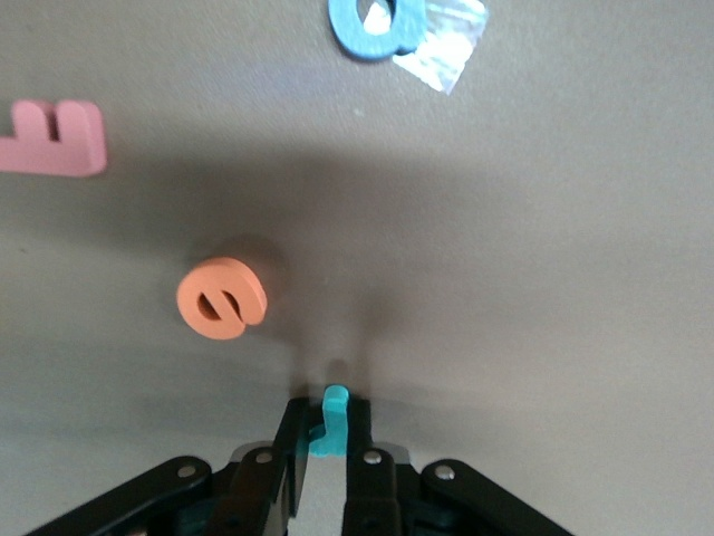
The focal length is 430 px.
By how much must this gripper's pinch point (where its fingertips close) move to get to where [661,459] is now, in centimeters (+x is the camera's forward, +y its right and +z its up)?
(0.7, 13.1, -1.6)

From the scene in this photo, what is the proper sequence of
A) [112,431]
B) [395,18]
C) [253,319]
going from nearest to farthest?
[395,18] < [253,319] < [112,431]

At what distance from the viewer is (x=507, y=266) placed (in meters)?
0.142

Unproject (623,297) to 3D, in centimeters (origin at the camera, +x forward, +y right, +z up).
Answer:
(14.7, 9.0, -1.0)

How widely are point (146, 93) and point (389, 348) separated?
0.356 ft

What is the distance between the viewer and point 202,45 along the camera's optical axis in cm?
11.8

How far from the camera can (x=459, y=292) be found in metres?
0.144

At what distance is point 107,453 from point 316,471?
7.8 centimetres

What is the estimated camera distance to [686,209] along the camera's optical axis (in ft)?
0.453

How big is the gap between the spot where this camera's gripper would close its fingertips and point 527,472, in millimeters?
80

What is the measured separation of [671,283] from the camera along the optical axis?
14.6cm

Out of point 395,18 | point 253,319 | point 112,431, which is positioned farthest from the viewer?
point 112,431

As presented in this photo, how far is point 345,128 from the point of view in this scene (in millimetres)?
126

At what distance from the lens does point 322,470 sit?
0.166m

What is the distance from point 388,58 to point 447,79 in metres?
0.018

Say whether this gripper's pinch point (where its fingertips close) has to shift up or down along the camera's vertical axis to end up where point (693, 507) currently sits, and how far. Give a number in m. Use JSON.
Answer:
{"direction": "down", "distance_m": 0.040}

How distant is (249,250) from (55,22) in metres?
0.079

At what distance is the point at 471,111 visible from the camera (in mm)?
126

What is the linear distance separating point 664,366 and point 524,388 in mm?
52

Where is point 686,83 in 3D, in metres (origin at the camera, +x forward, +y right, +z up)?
(0.126, 0.096, 0.055)

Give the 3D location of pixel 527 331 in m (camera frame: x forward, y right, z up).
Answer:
(0.150, 0.058, -0.021)

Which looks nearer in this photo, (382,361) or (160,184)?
(160,184)

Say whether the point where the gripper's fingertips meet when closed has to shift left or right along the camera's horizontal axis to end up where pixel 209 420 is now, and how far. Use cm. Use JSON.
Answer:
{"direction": "left", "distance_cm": 4.4}

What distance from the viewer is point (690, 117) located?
0.129 m

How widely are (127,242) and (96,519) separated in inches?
3.02

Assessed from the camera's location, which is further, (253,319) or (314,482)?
(314,482)

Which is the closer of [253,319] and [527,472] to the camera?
[253,319]
